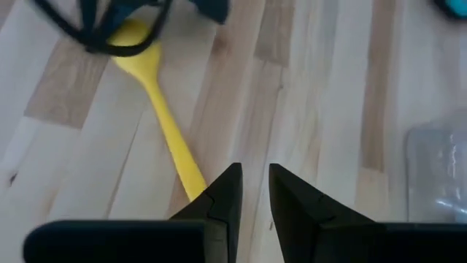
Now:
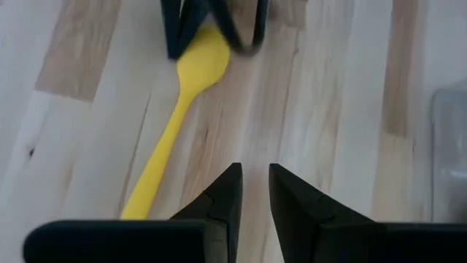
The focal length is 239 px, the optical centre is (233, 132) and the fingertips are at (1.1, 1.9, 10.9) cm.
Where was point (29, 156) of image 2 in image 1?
[10, 182]
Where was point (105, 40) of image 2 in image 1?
[98, 72]
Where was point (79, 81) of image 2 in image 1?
[69, 109]
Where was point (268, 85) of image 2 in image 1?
[252, 119]
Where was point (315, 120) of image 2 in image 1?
[297, 153]
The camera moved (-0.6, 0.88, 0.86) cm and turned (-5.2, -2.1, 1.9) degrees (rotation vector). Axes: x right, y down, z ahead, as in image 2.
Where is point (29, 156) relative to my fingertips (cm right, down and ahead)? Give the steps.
Match in image 1: (10, 182)
Lens distortion: small
Without the rotation = (10, 182) rotated by (5.2, 2.1, -1.9) degrees = (30, 165)
Shift in y = 165 - 156 = 9 px, too small to triangulate
Depth ~ 18.6 cm
Right of the camera ~ -16.1 cm
Down from the camera ~ 1.9 cm
From the fingertips = (right, down, depth) - fingertips = (-16.1, 1.9, 18.6) - (1.1, 1.9, 10.9) = (-17.2, 0.0, 7.7) cm
Between the fingers? no
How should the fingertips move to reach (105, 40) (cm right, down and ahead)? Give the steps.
Match in image 1: (98, 72)
Lens distortion: small
Without the rotation = (98, 72) rotated by (5.2, 2.1, -1.9) degrees = (104, 54)
Shift in y = 54 - 40 = 14 px
Pixels from centre = 54 - 132 = -78 px
Depth = (focal length * move down - pixels from centre * move ahead) / shift = (239 * 0.88 - (-78) * 0.86) / 14 = (210.32 - (-67.08)) / 14 = 277.4 / 14 = 19.8 cm
Right of the camera ~ -10.8 cm
Down from the camera ~ -7.7 cm
From the fingertips = (right, down, depth) - fingertips = (-10.8, -7.7, 19.8) - (1.1, 1.9, 10.9) = (-11.9, -9.6, 8.9) cm
Between the fingers? no
